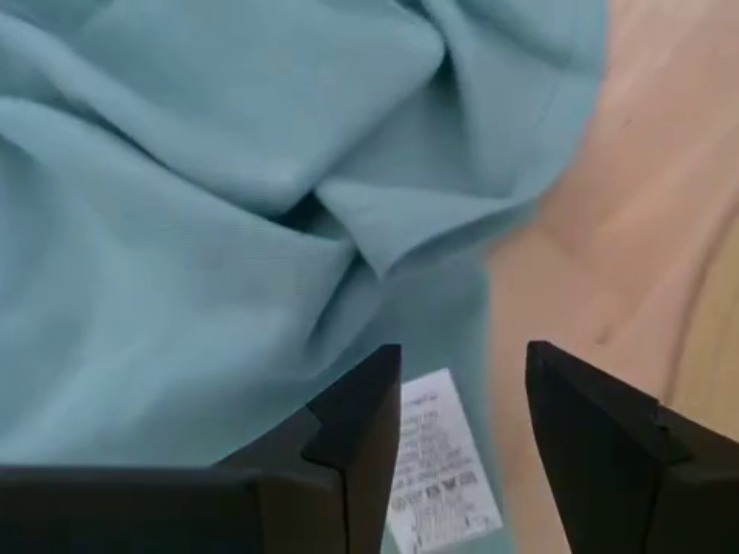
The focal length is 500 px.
### Which object, the spot at pixel 576,117 or the spot at pixel 80,199, has more distance to the camera?
spot at pixel 576,117

### So how far away from us is the spot at pixel 228,245 in this picture, in cm? Roughly is fine. Just the number.
13

### Say which is more distant from the camera: the spot at pixel 79,223 or the spot at pixel 584,391.
spot at pixel 79,223

### So how far is the spot at pixel 80,199 from the spot at pixel 228,245, in cm? Roughly is fine. Just the number.
5

### Distance, the spot at pixel 738,370 to the spot at pixel 79,223, in cm? Roughly is fine. Just the number.
20

